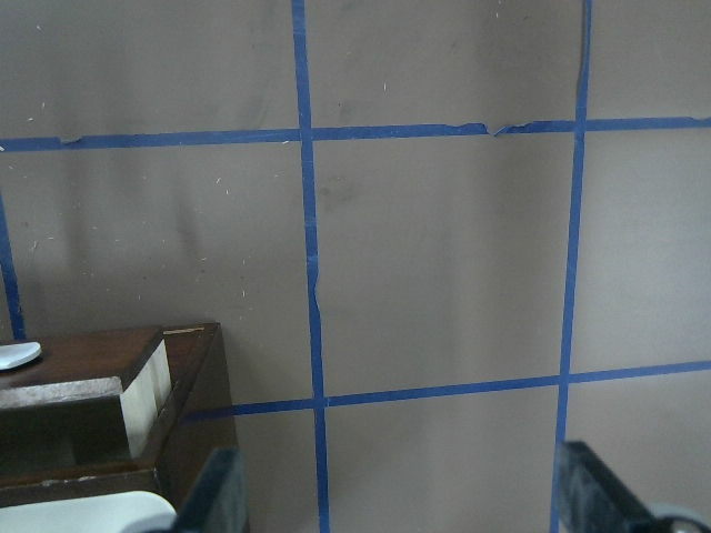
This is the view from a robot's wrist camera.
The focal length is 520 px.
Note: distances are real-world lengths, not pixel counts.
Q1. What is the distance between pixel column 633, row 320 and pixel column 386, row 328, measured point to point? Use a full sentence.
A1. Between pixel column 633, row 320 and pixel column 386, row 328, the distance is 244 mm.

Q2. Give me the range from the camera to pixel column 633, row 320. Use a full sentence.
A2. Pixel column 633, row 320 lies at roughly 498 mm from the camera.

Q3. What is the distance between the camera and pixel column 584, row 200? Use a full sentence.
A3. The photo places pixel column 584, row 200 at a depth of 464 mm.

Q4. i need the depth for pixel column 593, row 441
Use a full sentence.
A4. The camera's distance to pixel column 593, row 441 comes out to 524 mm.

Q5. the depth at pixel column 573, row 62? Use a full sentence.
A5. The distance between the lens and pixel column 573, row 62 is 434 mm.

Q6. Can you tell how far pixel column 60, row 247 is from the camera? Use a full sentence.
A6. Seen from the camera, pixel column 60, row 247 lies at a depth of 415 mm.

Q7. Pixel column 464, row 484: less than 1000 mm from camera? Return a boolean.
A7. True

